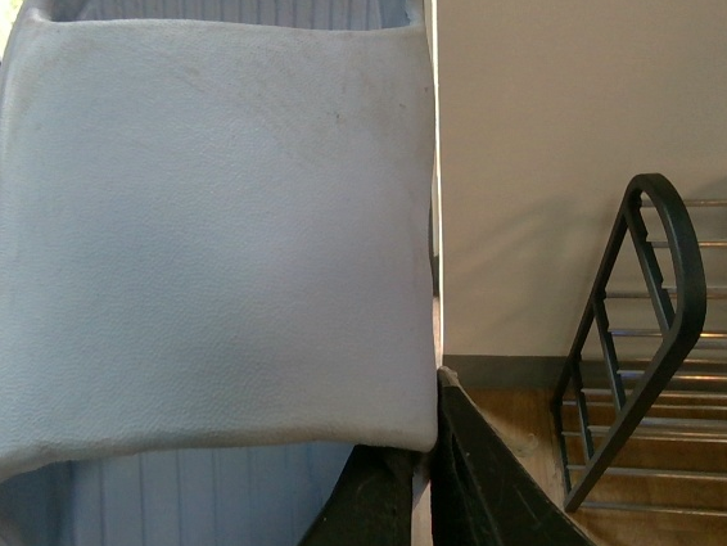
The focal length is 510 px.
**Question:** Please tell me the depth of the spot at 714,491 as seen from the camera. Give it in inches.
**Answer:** 27.8 in.

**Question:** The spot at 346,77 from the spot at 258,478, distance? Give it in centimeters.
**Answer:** 9.0 cm.

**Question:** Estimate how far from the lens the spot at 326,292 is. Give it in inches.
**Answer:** 2.8 in.

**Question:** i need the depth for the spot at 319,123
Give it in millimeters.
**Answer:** 78 mm.

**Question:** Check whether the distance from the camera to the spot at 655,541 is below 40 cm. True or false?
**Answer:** False.

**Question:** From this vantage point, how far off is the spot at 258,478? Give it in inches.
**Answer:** 4.7 in.

